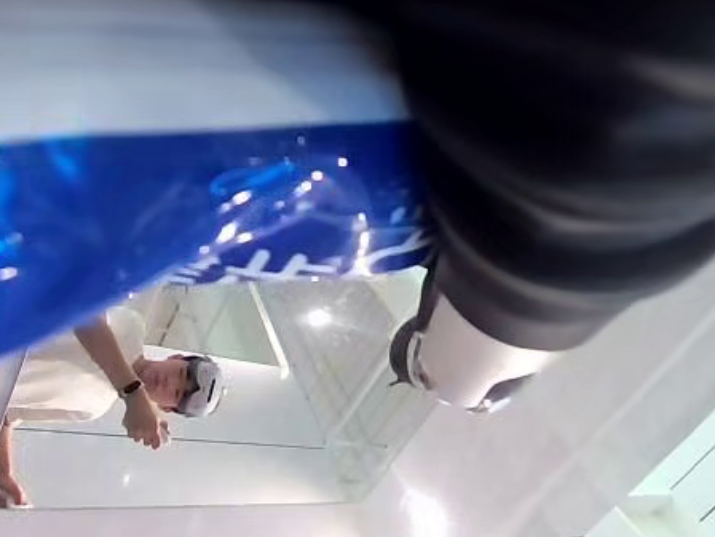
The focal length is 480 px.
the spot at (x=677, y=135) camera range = 65 mm
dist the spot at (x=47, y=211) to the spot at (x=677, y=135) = 88 mm
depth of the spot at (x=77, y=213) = 72 mm
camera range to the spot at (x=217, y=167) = 80 mm
